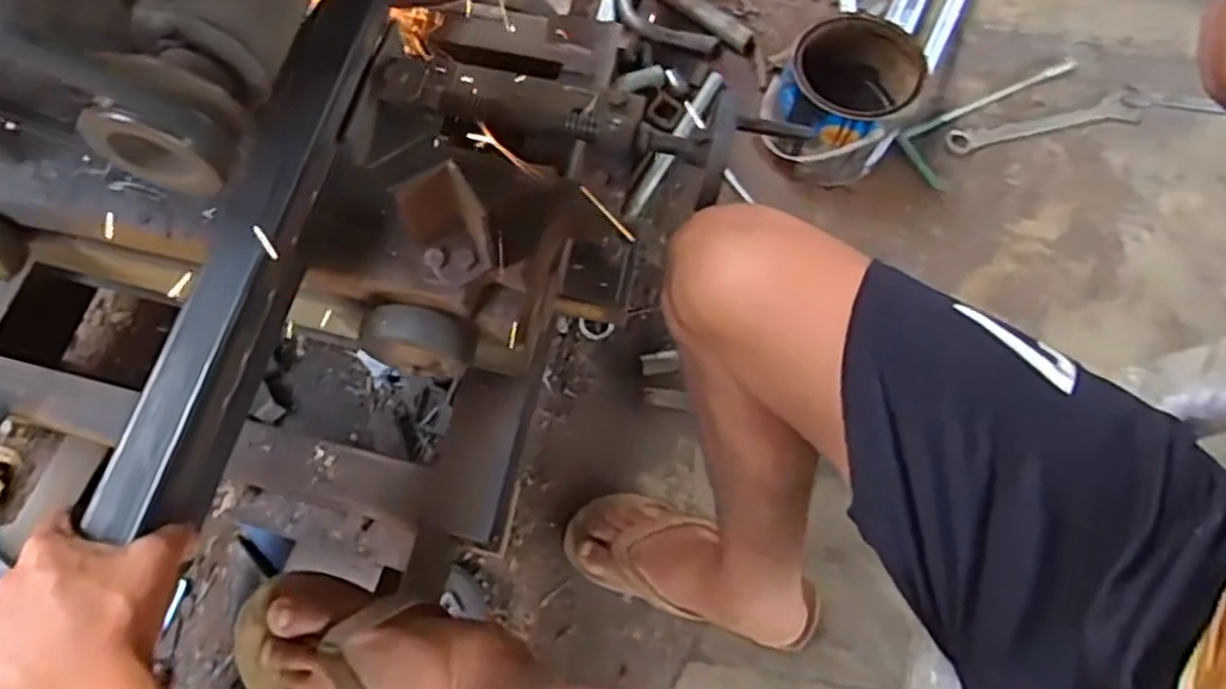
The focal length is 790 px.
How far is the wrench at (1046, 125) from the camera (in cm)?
108.5
